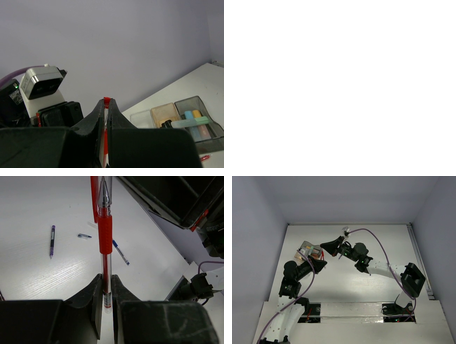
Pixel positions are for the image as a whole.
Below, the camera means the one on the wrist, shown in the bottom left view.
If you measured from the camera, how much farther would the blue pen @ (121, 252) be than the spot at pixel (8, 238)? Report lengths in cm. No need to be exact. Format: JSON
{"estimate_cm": 18}
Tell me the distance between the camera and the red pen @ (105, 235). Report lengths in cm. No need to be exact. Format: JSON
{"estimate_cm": 10}
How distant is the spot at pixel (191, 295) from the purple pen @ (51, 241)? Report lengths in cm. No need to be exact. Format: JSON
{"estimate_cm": 55}
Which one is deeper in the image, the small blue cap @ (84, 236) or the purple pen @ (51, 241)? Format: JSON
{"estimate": "small blue cap"}
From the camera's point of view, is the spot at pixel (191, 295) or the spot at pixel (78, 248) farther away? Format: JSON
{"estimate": "spot at pixel (191, 295)"}
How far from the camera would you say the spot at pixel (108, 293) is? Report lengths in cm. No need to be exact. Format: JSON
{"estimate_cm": 13}
